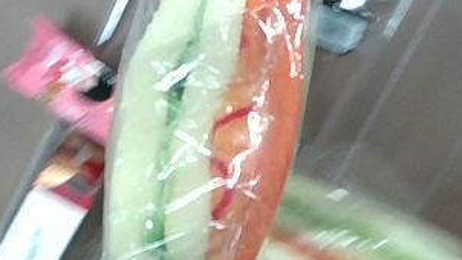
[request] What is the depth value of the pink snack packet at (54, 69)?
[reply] 17.0 inches
